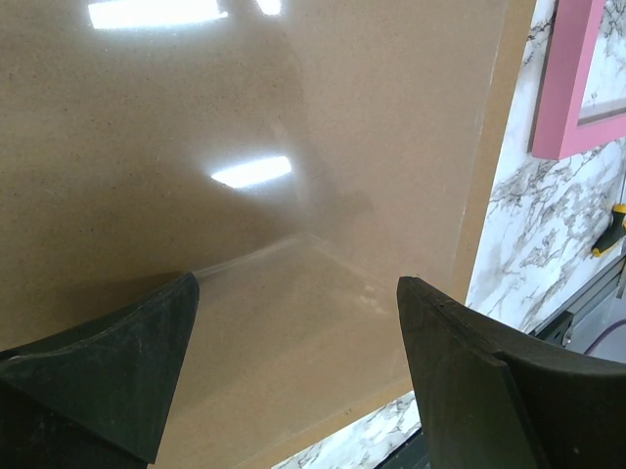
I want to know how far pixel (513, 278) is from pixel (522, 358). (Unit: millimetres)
Around 327 millimetres
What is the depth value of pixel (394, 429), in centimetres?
Around 31.1 centimetres
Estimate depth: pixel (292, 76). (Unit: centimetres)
Around 15.1 centimetres
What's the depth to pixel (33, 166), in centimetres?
Around 11.2 centimetres
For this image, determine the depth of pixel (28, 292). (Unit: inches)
Around 4.8 inches
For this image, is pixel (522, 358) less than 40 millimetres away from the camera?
No
